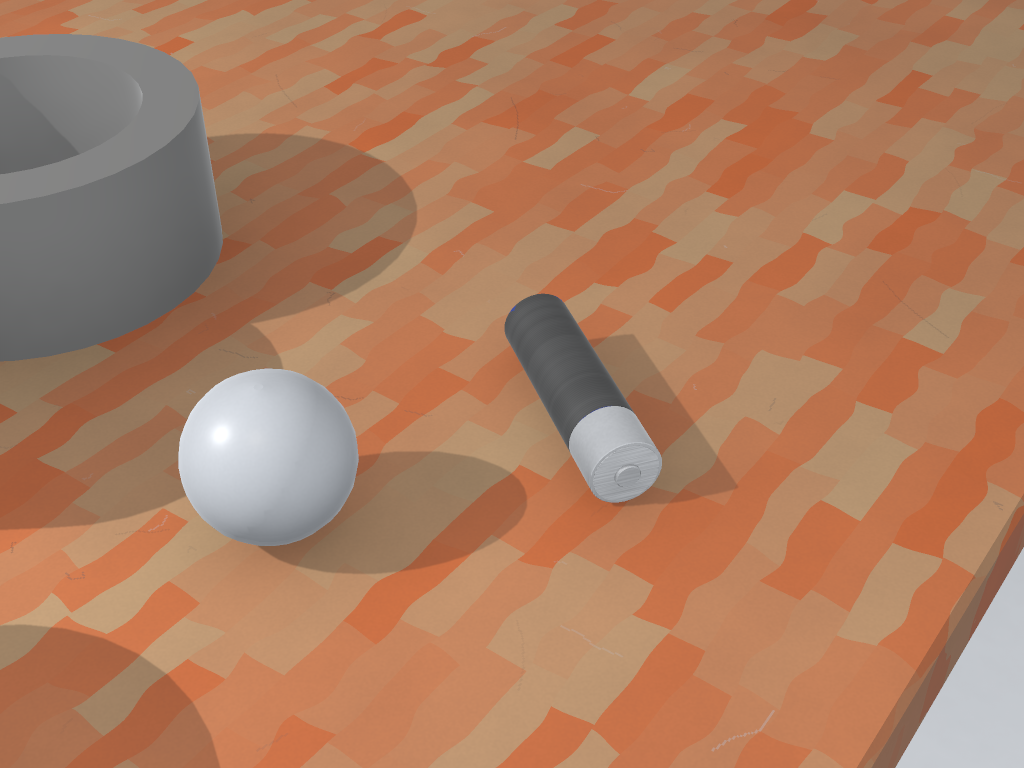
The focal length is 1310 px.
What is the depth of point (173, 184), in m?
0.360
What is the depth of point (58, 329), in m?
0.355
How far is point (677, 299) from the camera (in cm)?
37.9
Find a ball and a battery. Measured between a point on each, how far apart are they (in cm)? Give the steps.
Ball: at (268, 457), depth: about 27.5 cm
Battery: at (582, 400), depth: about 31.4 cm
Difference across the image: about 6.9 cm
Depth difference = 31.4 - 27.5 = 3.9 cm
Total distance = sqrt(difference across the image^2 + depth difference^2) = sqrt(6.9^2 + 3.9^2) = 7.9 cm
